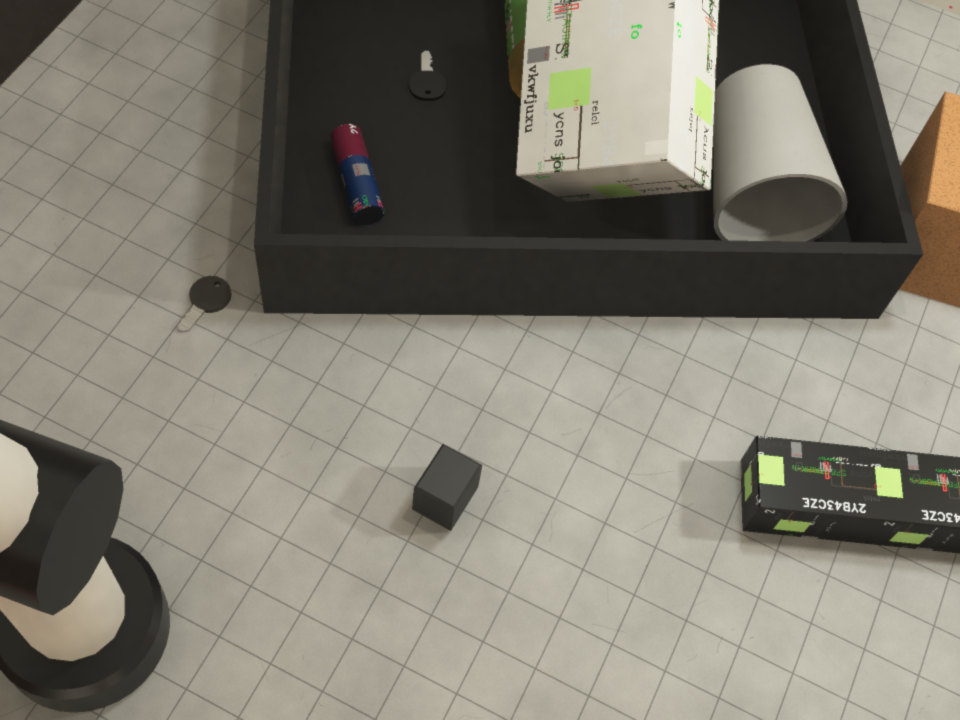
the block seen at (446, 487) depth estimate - 27 in
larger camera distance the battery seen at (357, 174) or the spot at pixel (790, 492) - the battery seen at (357, 174)
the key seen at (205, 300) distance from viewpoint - 30 in
